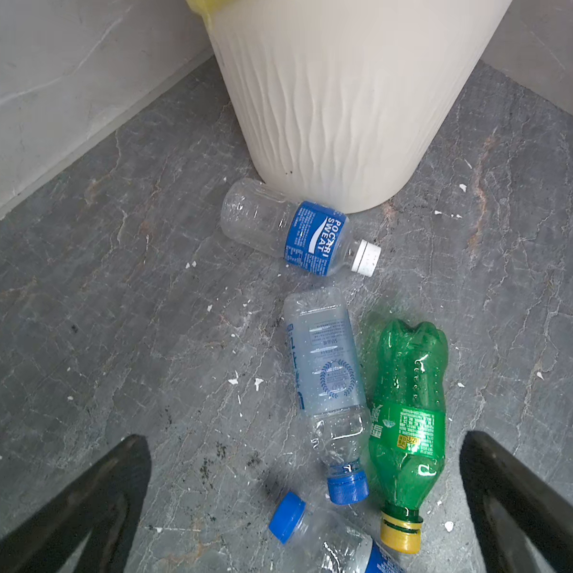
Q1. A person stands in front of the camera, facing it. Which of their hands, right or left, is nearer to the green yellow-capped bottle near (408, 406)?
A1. Left.

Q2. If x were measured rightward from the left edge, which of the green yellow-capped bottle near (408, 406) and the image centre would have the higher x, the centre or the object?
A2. The object.

